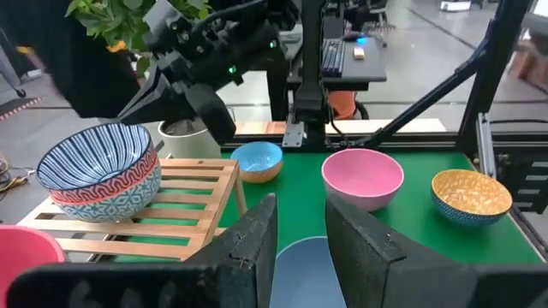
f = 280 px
* **camera proximity the orange patterned bowl at (116, 181) vs the surface at (510, 37):** the orange patterned bowl at (116, 181)
* **the surface at (369, 44) z-depth:** 134.5 centimetres
* **camera range gap the surface at (37, 161) over the surface at (140, 194):** 212.2 centimetres
* **the surface at (312, 281) camera distance:** 41.1 centimetres
* **the surface at (235, 105) vs the surface at (175, 62) farther:** the surface at (235, 105)
* **d(the orange patterned bowl at (116, 181), the surface at (312, 281)):** 29.8 centimetres
* **distance from the surface at (235, 105) to the surface at (175, 62):** 279.2 centimetres
